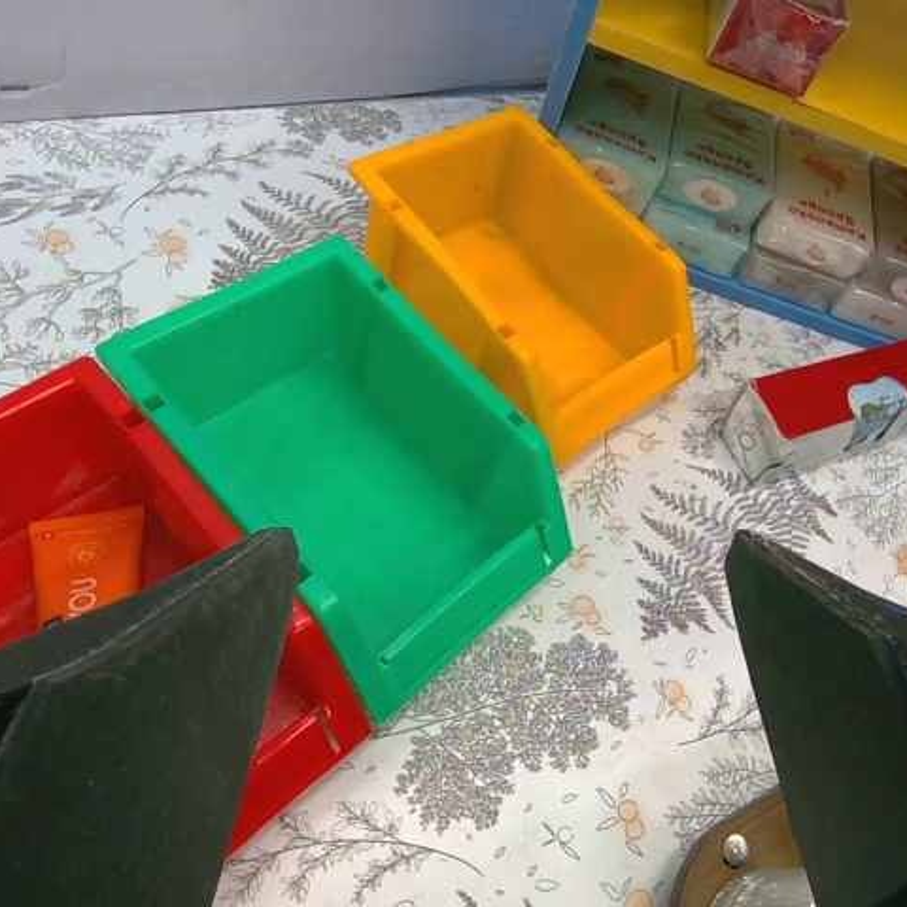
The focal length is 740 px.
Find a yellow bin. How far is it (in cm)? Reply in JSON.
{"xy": [526, 265], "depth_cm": 47.0}
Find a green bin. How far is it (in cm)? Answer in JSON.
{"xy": [346, 454], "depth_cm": 37.5}
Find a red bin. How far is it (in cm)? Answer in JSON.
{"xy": [25, 492], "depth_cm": 29.9}
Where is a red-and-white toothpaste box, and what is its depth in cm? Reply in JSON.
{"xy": [856, 401], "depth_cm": 42.6}
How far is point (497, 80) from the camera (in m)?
0.57
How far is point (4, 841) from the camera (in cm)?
6.7
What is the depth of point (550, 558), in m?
0.34
